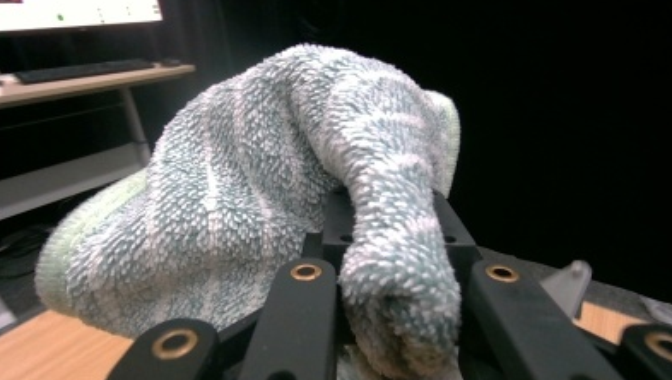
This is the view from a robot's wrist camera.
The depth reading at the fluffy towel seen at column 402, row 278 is 6.9cm.
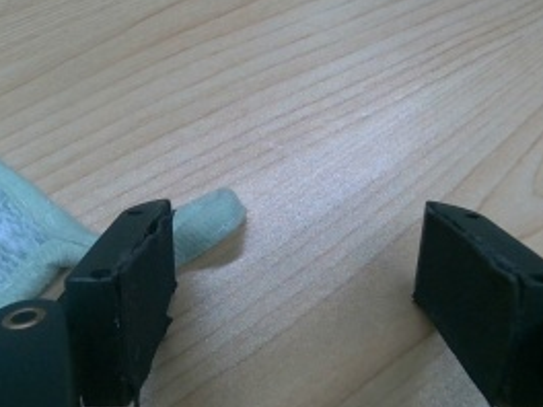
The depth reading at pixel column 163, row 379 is 9.5cm.
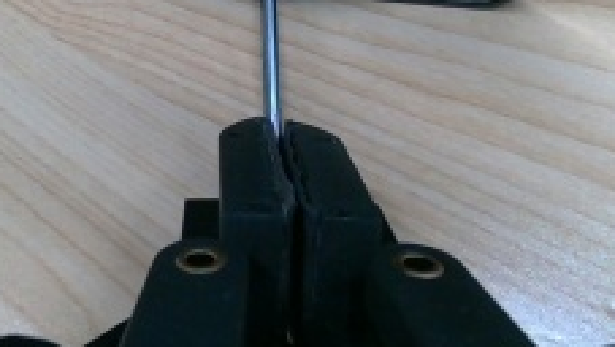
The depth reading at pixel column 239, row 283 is 6.8cm.
